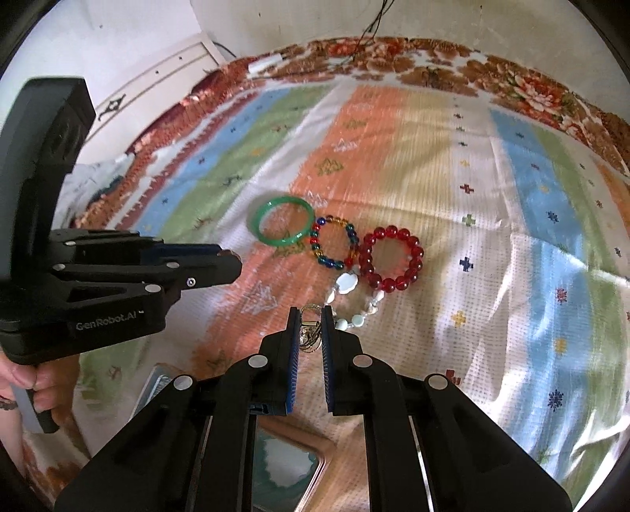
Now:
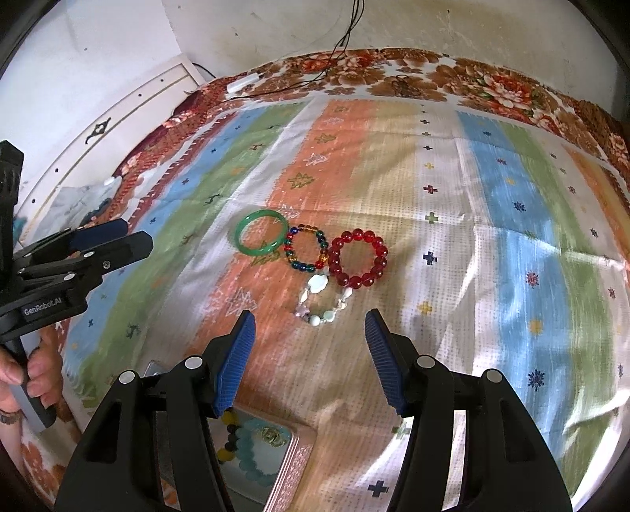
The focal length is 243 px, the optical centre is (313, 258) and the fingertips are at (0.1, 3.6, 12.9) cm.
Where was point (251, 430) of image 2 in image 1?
[266, 439]
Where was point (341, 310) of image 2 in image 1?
[371, 315]
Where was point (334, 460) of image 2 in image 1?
[353, 476]
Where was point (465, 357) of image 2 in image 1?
[495, 375]
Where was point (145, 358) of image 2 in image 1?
[149, 352]
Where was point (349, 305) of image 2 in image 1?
[380, 310]
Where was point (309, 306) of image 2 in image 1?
[336, 308]
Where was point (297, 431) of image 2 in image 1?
[315, 444]
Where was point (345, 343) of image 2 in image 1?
[374, 351]
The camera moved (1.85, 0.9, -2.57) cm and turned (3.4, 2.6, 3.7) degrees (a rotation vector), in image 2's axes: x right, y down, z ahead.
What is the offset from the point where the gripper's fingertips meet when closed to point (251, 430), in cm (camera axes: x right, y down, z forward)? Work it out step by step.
Match in image 1: (266, 439)
Lens distortion: too large to triangulate
Depth ~ 17.2 cm
Right of the camera ~ -5.6 cm
Down from the camera ~ 15.5 cm
From the fingertips = (right, down, depth) - fingertips = (-5.6, 15.5, 17.2) - (0.1, 3.6, 12.9) = (-5.7, 11.9, 4.3) cm
Between the fingers? no
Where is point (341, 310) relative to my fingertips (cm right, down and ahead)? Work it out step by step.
Match in image 1: (371, 315)
Lens distortion: too large to triangulate
Depth ~ 23.1 cm
Right of the camera ~ 2.6 cm
Down from the camera ~ 5.1 cm
From the fingertips = (right, down, depth) - fingertips = (2.6, 5.1, 23.1) - (0.1, 3.6, 12.9) = (2.5, 1.5, 10.2) cm
Between the fingers? no
